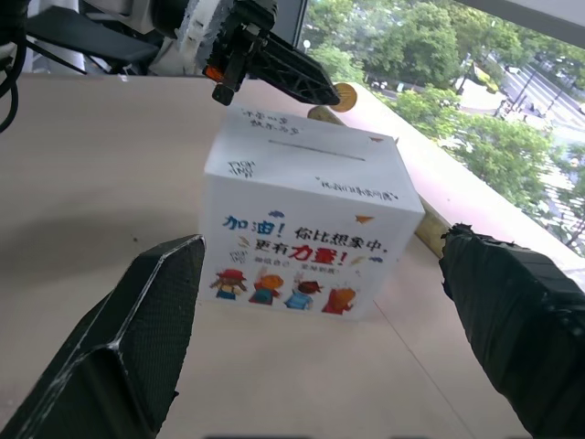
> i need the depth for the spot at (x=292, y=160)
29.7 cm
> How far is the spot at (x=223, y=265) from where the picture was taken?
32.3 cm
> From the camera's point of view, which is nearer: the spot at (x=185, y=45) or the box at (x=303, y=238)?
the spot at (x=185, y=45)
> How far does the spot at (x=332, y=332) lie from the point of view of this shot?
36.3 cm
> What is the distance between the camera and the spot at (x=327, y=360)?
33.8 cm
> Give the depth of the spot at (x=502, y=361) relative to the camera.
7.4 cm
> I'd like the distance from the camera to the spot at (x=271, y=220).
29.4 cm
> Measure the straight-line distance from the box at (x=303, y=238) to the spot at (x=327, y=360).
12.5 cm
